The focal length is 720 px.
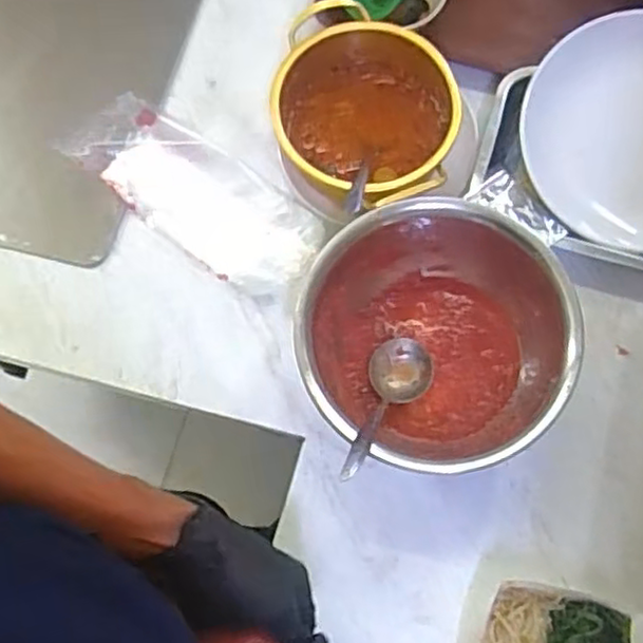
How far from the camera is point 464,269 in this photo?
0.693m

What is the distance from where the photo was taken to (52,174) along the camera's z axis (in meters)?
0.760

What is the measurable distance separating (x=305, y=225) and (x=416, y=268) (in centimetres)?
11.9

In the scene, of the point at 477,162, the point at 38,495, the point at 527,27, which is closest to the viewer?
the point at 38,495

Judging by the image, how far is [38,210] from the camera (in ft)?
2.480

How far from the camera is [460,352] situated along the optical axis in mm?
675

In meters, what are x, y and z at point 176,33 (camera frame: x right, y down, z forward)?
(-0.151, -0.306, 0.822)

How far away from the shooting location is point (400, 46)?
2.387 ft

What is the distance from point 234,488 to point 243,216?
28.1 cm

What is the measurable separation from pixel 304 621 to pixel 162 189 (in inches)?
17.48

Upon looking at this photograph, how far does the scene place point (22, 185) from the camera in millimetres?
766

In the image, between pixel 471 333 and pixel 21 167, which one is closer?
pixel 471 333

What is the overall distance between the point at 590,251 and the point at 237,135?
373mm

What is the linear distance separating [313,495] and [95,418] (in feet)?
0.810

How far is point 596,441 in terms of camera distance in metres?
0.650

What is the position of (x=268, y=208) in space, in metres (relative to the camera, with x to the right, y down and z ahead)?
(-0.051, -0.111, 0.740)

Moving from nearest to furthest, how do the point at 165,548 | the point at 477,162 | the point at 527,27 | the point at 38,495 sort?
the point at 38,495
the point at 165,548
the point at 477,162
the point at 527,27

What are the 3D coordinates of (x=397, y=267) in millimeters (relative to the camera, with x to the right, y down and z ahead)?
(75, -51, 702)

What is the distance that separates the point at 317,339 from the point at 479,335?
0.153 meters

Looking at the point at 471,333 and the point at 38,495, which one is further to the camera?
the point at 471,333

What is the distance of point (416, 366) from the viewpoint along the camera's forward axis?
672 mm

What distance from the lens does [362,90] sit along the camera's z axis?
0.758 meters
